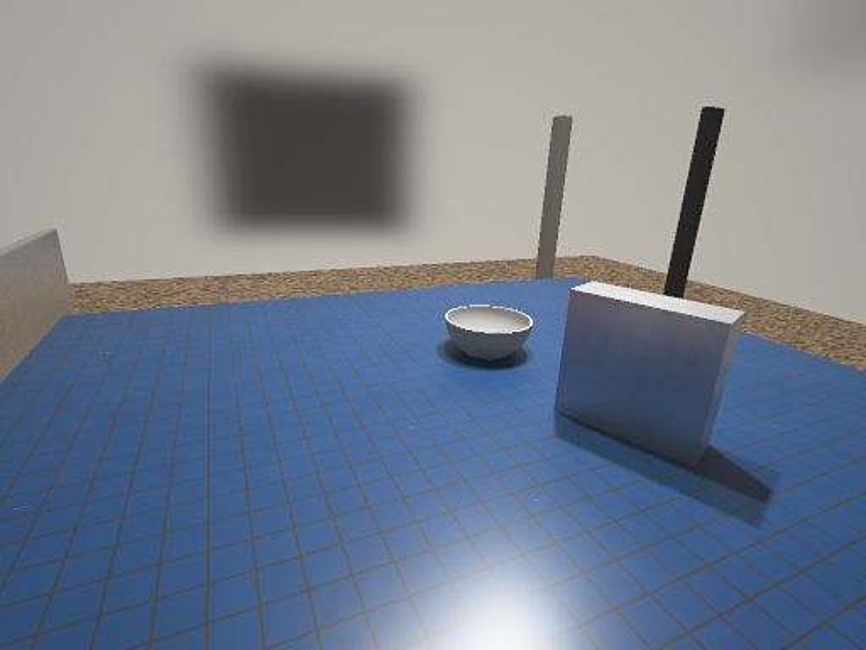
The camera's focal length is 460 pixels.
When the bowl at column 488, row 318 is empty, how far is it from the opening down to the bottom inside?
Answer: 0.03 m
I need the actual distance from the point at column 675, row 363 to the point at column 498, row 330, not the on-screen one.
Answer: 0.23 m
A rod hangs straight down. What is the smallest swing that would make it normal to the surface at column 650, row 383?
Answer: 90°
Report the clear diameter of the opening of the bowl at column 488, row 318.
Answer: 0.09 m
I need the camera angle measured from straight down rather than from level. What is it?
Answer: 71°
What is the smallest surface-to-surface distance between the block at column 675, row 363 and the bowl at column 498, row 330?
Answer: 0.07 m
